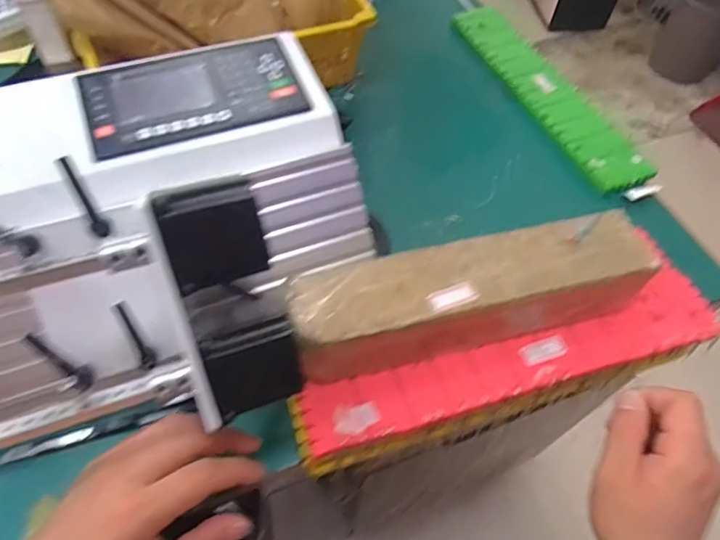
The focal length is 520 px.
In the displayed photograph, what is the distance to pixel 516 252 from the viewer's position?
1.287 ft

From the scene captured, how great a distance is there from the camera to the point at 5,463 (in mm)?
395

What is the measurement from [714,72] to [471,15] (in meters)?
1.626

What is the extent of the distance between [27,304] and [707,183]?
1843 mm

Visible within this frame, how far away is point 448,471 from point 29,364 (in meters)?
0.883

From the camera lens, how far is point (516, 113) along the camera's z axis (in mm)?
634

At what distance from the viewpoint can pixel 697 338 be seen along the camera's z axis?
16.62 inches

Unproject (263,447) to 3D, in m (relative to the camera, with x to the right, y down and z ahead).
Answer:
(-0.076, 0.141, 0.416)

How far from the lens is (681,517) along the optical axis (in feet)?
1.081

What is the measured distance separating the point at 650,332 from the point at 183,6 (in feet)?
1.739

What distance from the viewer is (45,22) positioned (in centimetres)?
41.2

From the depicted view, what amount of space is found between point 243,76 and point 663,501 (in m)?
0.439

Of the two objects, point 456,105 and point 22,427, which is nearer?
point 22,427

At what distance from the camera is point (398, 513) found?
1057 millimetres

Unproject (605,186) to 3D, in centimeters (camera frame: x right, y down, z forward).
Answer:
(26.7, -9.0, 56.9)

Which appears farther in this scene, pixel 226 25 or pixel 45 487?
pixel 226 25

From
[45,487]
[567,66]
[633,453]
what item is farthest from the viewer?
[567,66]

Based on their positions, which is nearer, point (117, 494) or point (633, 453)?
point (117, 494)

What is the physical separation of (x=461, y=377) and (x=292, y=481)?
748mm

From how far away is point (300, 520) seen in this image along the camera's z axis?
1.031 meters

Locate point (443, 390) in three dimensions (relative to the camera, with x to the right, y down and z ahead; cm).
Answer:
(6.2, 9.0, 39.2)

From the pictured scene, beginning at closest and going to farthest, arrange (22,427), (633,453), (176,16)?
(22,427) < (633,453) < (176,16)

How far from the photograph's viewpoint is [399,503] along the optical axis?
1062 mm
